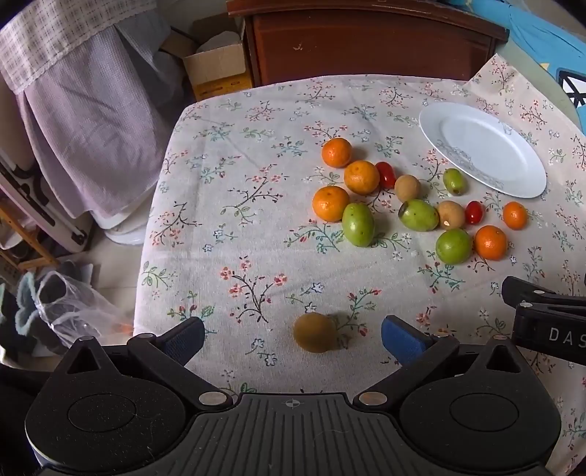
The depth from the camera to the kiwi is 6.7 inches.
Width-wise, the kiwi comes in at 1.2 inches.
